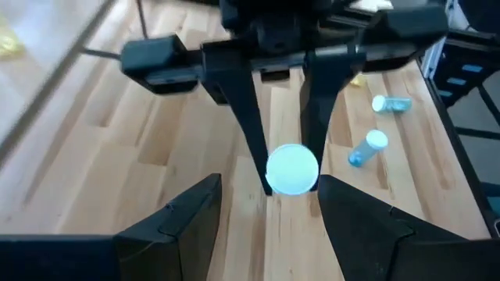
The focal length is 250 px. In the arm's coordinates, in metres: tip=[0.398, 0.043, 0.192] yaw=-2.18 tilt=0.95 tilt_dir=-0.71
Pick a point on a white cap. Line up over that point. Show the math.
White cap: at (292, 167)
Spot straight below the gripper: (234, 263)
Error right in the picture ~ 0.012 m
Error up in the picture ~ 0.017 m
Picture right, in the arm's axes = (cos(yaw), sin(yaw)) = (cos(-2.18), sin(-2.18)) = (-0.572, -0.820)
Picture up, in the arm's axes = (-sin(yaw), cos(yaw)) = (0.820, -0.572)
Move = error right * picture right + error up * picture up = 0.012 * (-0.572, -0.820) + 0.017 * (0.820, -0.572) = (0.007, -0.020) m
Target = tip + move = (0.398, 0.043) + (0.007, -0.020) = (0.405, 0.023) m
Distance to move = sqrt(0.007**2 + (-0.020)**2) = 0.021 m
Lined up before the move (within 0.02 m)? 0.021 >= 0.02, so no
